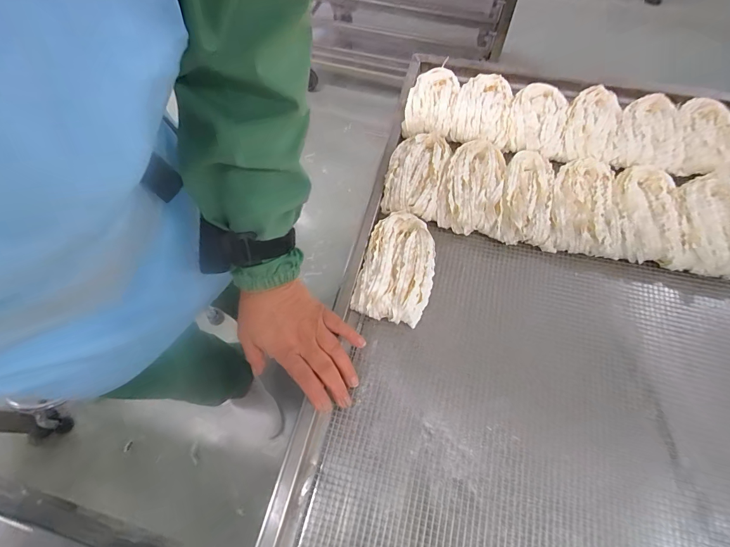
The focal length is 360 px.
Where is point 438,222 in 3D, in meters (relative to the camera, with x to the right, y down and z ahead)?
(0.101, -0.071, 0.502)

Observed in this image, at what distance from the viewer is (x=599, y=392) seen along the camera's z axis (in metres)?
0.412

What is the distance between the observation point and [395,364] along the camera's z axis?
16.94 inches

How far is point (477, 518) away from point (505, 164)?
0.441 m

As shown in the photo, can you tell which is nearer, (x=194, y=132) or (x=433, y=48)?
(x=194, y=132)

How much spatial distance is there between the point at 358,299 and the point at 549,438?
26.0 cm

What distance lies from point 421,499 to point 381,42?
1612 millimetres

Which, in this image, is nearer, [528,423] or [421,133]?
[528,423]

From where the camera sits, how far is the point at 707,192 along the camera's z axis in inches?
19.39

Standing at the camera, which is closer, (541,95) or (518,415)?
(518,415)

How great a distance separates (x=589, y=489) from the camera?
0.373m

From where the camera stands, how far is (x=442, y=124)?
552mm

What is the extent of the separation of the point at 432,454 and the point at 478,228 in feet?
0.945

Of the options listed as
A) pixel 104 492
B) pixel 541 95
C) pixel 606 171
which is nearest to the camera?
pixel 606 171

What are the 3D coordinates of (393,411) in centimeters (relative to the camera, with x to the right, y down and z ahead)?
(3.2, 15.6, 40.8)

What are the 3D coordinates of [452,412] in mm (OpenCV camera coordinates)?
(99, 157, 410)

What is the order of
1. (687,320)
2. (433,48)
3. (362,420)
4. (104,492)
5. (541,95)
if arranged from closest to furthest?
(362,420) < (687,320) < (541,95) < (104,492) < (433,48)

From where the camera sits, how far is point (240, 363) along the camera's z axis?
899 millimetres

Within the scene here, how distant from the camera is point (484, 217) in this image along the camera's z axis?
19.11 inches

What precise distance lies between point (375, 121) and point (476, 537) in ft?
4.576

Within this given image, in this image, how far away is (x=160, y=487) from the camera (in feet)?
2.992

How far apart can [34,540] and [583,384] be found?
0.594 metres

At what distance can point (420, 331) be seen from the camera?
44.7 cm
